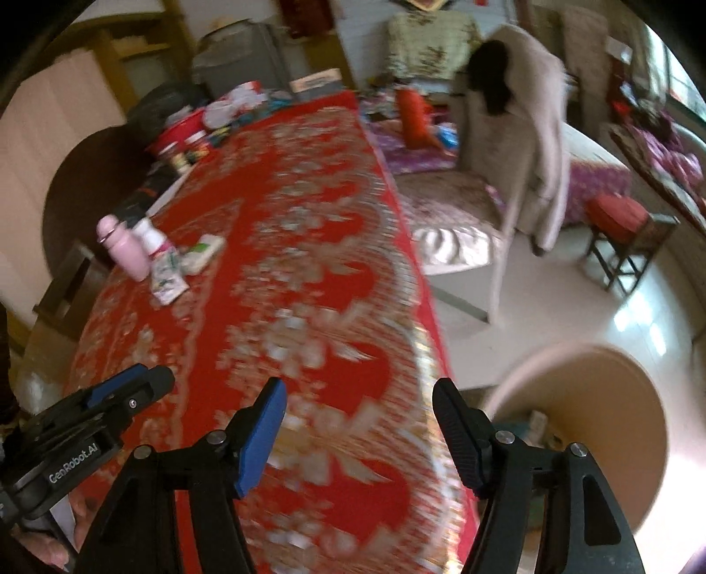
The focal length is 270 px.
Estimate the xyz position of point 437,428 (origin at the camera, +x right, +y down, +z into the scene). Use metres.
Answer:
(0.063, 0.087, 0.187)

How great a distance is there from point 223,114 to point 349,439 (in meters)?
1.419

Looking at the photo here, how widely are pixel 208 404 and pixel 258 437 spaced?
20.6 centimetres

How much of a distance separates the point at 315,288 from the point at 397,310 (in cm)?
9.6

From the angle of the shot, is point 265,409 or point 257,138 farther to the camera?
point 257,138

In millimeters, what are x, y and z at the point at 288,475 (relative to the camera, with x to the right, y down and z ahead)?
(-54, 130, 187)

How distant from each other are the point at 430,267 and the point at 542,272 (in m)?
0.744

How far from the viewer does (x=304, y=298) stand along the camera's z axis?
0.289 m

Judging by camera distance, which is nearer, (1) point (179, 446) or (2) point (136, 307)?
(1) point (179, 446)

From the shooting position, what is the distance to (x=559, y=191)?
0.457 metres

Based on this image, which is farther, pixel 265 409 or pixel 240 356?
pixel 240 356

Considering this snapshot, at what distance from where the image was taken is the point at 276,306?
293mm

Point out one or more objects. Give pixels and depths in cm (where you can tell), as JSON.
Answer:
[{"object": "beige trash bin", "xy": [617, 419]}, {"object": "red-clothed table", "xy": [287, 265], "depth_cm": 32.9}, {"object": "packet", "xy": [165, 276], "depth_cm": 34.6}, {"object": "box", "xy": [203, 251], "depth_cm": 38.0}, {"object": "coat", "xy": [516, 150], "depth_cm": 46.8}, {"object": "red stool", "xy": [622, 229]}]

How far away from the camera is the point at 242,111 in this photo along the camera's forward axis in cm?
96.9

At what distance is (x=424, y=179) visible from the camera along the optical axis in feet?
2.821

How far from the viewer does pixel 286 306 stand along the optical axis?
11.40 inches

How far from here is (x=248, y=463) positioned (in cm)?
7.1

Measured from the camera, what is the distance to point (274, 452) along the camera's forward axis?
0.661ft
